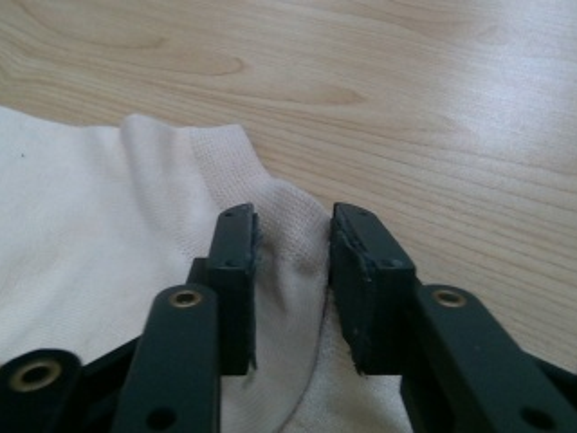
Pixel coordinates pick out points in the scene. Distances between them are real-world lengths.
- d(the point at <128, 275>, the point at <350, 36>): 5 inches
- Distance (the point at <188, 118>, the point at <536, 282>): 5 inches
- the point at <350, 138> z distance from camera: 5 inches
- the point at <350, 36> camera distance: 7 inches
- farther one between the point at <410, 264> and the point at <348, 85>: The point at <348, 85>
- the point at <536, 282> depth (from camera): 4 inches
